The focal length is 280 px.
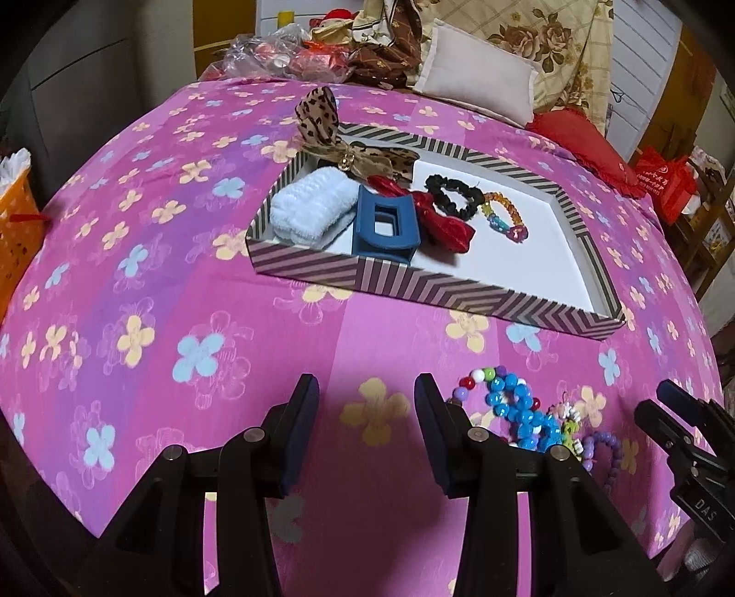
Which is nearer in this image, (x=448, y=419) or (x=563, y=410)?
(x=448, y=419)

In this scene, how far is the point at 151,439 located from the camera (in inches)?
4.95

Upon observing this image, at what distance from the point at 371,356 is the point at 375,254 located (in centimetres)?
7.6

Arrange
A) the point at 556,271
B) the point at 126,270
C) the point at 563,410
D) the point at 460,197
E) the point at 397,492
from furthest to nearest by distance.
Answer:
the point at 460,197
the point at 556,271
the point at 126,270
the point at 563,410
the point at 397,492

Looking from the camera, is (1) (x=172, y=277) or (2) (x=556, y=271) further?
(2) (x=556, y=271)

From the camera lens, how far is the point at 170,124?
1.201ft

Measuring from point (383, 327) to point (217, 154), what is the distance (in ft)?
1.064

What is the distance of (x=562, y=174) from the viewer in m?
0.426

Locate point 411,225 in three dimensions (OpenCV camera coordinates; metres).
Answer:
(0.033, -0.064, 0.207)

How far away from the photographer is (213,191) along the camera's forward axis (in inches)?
9.90

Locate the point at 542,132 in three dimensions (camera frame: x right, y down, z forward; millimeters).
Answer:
(516, -520, 596)

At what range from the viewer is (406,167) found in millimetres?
269

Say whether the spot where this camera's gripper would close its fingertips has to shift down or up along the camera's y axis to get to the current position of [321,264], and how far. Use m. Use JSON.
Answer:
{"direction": "up", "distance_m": 0.063}

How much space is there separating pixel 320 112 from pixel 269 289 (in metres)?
0.169

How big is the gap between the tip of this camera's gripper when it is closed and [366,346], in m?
0.053

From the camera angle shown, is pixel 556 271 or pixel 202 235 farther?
pixel 556 271

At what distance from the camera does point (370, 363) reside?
0.577 feet

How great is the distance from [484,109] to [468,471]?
95.2 centimetres

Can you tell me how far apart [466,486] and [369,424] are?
0.099m

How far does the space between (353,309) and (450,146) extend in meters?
0.251

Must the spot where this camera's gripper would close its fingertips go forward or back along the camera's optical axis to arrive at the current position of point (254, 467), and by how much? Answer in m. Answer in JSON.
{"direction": "back", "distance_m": 0.067}

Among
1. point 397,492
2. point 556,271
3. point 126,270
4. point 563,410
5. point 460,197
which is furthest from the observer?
point 460,197

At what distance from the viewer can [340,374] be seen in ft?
0.556

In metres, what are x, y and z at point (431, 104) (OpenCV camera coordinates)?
(0.143, -0.459, 0.504)

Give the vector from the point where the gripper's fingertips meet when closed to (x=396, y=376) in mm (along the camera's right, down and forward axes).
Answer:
(18, 8, 43)

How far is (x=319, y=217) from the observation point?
0.191m

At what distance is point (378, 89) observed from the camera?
541mm
